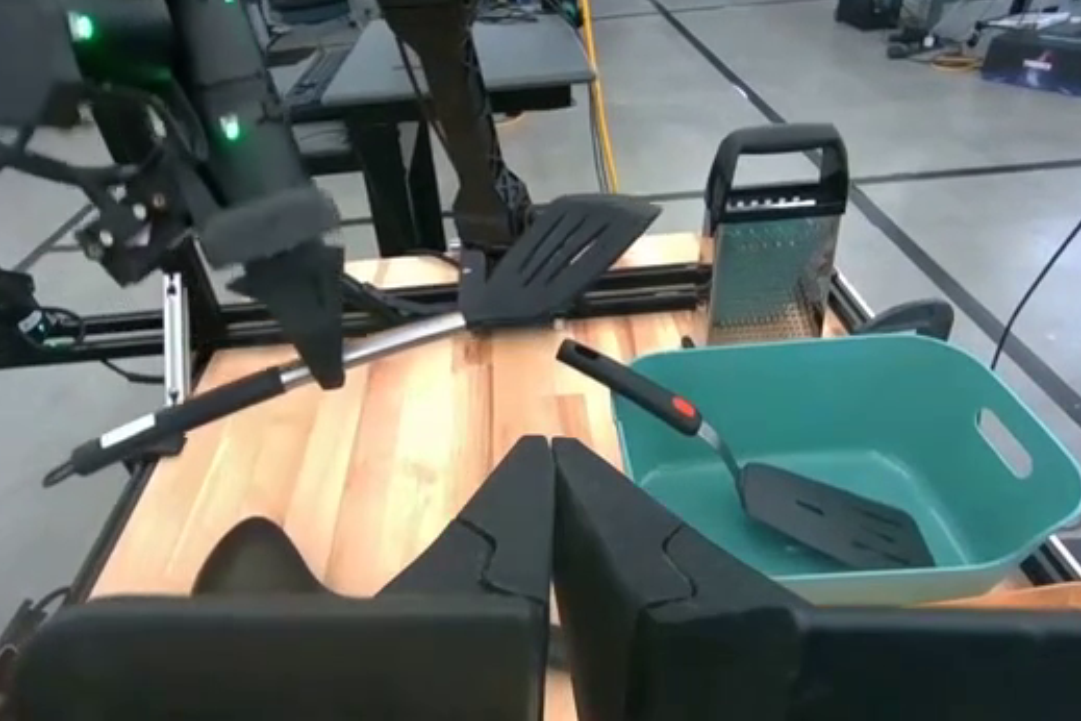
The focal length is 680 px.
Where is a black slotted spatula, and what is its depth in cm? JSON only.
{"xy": [848, 526], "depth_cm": 50.4}
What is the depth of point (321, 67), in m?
1.449
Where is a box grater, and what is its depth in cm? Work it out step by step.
Pixel: (771, 221)
Endpoints: (707, 234), (836, 234)
Span in the image = 836 - 707 = 129 px
Real span ~ 11.6 cm
Distance = focal length * real span / span in the image = 680 * 11.6 / 129 = 61.1 cm
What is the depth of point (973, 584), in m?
0.417
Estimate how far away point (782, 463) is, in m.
0.579
